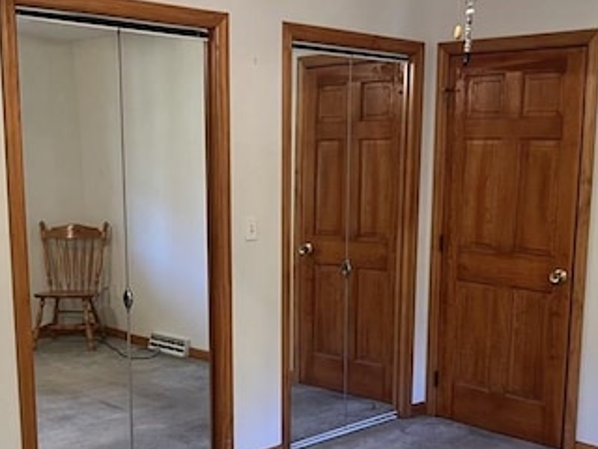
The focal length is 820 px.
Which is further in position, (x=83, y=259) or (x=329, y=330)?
(x=329, y=330)

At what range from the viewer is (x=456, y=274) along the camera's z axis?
473cm

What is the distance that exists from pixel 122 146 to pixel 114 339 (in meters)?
0.83

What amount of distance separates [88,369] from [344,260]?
5.60ft

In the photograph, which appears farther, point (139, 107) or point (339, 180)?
point (339, 180)

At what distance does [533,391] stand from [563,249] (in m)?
0.80

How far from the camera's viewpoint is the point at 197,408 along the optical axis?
388cm

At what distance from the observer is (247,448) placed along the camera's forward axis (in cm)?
398

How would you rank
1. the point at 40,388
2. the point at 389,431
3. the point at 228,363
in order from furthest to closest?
the point at 389,431 → the point at 228,363 → the point at 40,388

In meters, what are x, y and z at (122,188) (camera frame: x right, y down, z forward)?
(-0.76, -0.15, 3.54)

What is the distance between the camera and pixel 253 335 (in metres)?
3.96

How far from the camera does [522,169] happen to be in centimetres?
442

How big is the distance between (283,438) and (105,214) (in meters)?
1.50

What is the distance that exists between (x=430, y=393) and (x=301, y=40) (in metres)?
2.22

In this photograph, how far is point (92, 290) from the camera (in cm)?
348

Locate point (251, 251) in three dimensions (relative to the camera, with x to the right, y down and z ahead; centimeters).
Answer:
(-23, 13, 392)

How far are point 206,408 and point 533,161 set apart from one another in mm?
2138

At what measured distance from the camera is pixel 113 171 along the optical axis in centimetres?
351

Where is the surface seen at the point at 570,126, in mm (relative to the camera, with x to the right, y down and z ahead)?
(1380, -491, 4210)

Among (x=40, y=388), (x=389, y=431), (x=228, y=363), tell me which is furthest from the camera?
(x=389, y=431)

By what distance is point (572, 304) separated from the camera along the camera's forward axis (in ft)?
13.9

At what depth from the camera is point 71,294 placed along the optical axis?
11.2 ft

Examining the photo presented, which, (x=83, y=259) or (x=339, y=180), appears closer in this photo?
(x=83, y=259)
